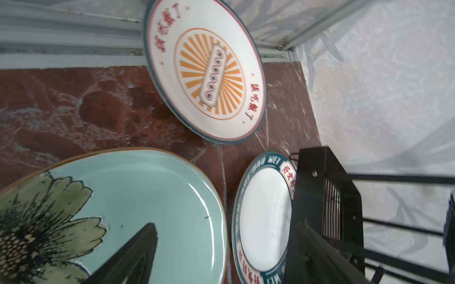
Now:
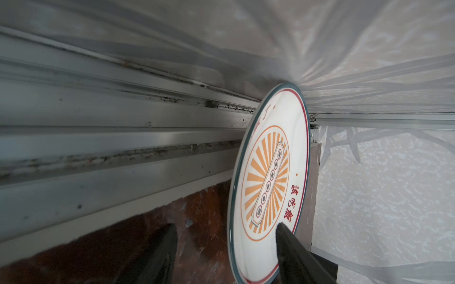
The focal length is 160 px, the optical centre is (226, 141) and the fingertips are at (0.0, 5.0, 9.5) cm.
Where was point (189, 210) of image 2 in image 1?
[128, 76]
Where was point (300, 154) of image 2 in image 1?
[249, 55]
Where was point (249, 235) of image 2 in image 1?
[202, 111]
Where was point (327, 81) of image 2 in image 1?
out of view
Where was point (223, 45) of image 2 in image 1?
out of view
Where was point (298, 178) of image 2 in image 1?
[255, 77]
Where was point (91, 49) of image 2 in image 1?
out of view
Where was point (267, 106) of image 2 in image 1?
[173, 4]
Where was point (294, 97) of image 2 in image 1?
[213, 2]
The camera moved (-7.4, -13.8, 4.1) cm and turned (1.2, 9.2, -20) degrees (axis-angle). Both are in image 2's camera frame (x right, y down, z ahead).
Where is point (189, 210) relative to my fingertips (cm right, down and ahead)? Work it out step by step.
Match in image 1: (128, 76)
Lens distortion: small
With the camera's turn undone = (128, 76) rotated by (-1.2, -9.2, 20) degrees = (123, 36)
Parallax in y = 36 - 210 = -174 px
Pixels from centre = 36 - 141 = -105 px
Depth = (focal length * move down - pixels from centre * move ahead) / parallax = (160 * (-13.8) - (-105) * 4.1) / (-174) = (-2208 - (-430.5)) / (-174) = -1777.5 / (-174) = 10.2 cm
Right of the camera ~ -2.3 cm
Down from the camera ~ 4.1 cm
From the fingertips = (right, down, depth) - fingertips = (-2.3, 4.1, 10.2) - (0.0, 5.0, 9.5) = (-2.3, -0.9, 0.7) cm
Between the fingers? maybe
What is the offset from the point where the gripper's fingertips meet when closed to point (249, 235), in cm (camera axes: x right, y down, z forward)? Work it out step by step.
Match in image 1: (202, 111)
Lens distortion: small
With the camera's turn undone = (202, 111) rotated by (-1.2, -9.2, 20) degrees = (187, 102)
Parallax in y = 102 - 235 = -133 px
Pixels from centre = 102 - 141 = -39 px
Depth = (focal length * move down - pixels from centre * move ahead) / parallax = (160 * (-13.8) - (-39) * 4.1) / (-133) = (-2208 - (-159.9)) / (-133) = -2048.1 / (-133) = 15.4 cm
Right of the camera ~ 2.2 cm
Down from the camera ~ 8.5 cm
From the fingertips = (right, down, depth) - fingertips = (2.2, 8.5, 15.4) - (0.0, 5.0, 9.5) = (2.2, 3.5, 5.9) cm
Between the fingers? no
